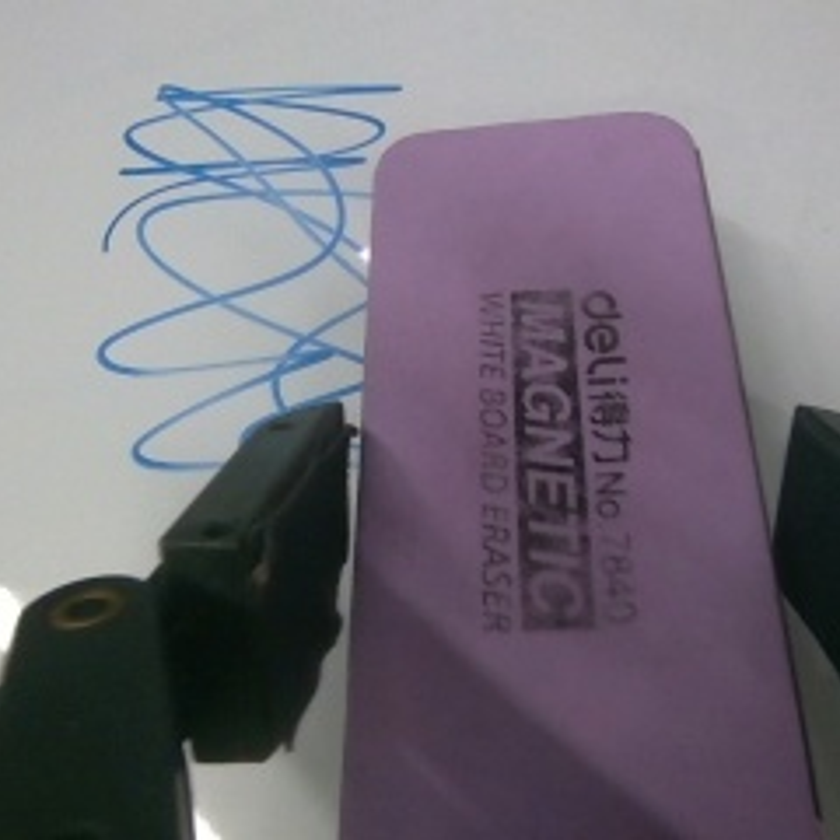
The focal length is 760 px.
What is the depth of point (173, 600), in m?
0.07
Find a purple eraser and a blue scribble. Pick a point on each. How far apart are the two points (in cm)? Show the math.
Purple eraser: at (575, 708), depth ≈ 7.7 cm
Blue scribble: at (260, 162), depth ≈ 16.0 cm
Offset in the image plane ≈ 10.1 cm
Depth offset = 16.0 - 7.7 = 8.3 cm
Straight-line distance = √(offset in the image plane² + depth offset²) = √(10.1² + 8.3²) = 13.1 cm
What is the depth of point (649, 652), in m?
0.08
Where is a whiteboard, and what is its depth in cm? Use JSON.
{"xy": [22, 316], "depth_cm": 15.0}
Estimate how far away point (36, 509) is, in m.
0.13
